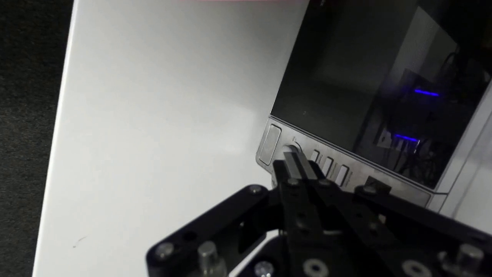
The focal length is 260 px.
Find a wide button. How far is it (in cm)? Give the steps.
Position in the image: (270, 144)
Opposite edges: (263, 162), (276, 126)
Size in pixels = sqrt((276 - 263)**2 + (162 - 126)**2) = 38 px
Real size ~ 5.8 cm
Distance = focal length * real size / size in pixels = 260 * 5.8 / 38 = 39.7 cm
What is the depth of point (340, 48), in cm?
32.1
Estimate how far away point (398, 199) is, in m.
0.12
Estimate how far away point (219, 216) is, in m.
0.10
